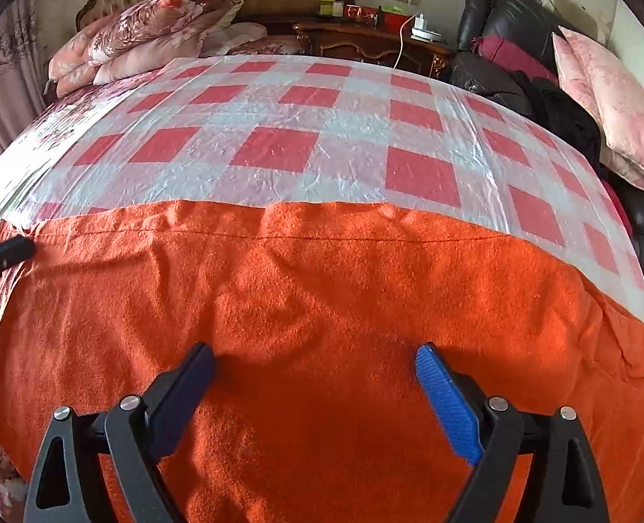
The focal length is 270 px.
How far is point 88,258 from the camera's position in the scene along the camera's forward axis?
0.419 feet

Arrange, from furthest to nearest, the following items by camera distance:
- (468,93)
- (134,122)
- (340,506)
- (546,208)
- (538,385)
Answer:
(468,93), (134,122), (546,208), (538,385), (340,506)

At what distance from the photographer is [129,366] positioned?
0.101 meters

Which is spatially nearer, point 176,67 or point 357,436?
point 357,436

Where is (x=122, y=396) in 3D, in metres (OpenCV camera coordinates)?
(-0.096, 0.063, 0.093)

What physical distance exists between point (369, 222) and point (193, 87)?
32.8 centimetres

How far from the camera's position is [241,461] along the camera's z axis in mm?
83

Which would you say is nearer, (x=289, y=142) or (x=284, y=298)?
(x=284, y=298)

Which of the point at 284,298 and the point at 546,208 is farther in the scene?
the point at 546,208

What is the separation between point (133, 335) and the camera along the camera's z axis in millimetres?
109

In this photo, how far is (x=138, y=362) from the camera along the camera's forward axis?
102 mm

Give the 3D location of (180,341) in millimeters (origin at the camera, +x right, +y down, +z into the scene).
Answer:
(-65, 36, 110)

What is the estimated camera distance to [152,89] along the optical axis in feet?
0.987

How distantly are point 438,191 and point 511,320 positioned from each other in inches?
4.16

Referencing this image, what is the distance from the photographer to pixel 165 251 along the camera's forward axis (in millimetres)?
129

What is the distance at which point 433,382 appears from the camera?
90mm

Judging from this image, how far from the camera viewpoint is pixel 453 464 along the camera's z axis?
0.083 m

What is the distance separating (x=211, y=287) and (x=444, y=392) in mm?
109

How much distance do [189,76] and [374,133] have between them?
1.051 ft

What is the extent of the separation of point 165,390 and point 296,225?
9.3 cm

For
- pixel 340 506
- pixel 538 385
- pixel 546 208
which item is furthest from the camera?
pixel 546 208

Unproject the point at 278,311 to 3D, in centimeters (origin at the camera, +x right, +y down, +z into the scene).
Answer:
(-1.9, 2.2, 11.6)

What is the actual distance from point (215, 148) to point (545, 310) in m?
0.249
